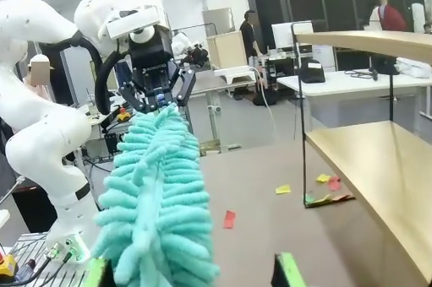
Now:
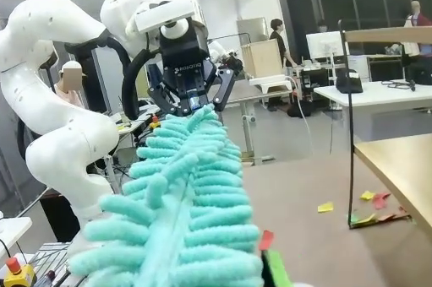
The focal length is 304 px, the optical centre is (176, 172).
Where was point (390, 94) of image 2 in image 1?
[353, 84]
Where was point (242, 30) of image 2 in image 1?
[208, 20]
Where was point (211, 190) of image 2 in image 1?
[176, 172]
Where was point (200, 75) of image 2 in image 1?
[165, 75]
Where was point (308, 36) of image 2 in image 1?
[273, 26]
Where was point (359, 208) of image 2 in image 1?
[314, 189]
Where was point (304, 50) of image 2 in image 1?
[270, 39]
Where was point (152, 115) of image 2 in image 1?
[119, 106]
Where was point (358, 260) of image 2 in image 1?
[313, 235]
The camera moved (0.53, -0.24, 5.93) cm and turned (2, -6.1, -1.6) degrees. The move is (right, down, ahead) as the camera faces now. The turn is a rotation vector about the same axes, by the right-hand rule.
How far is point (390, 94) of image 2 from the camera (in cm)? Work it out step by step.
Same point in image 1: (353, 84)
Lens distortion: too large to triangulate
Depth by eye ≈ 139.8 cm
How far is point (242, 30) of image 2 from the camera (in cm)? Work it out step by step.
Same point in image 1: (208, 20)
Lens distortion: too large to triangulate
Depth by eye ≈ 538.0 cm
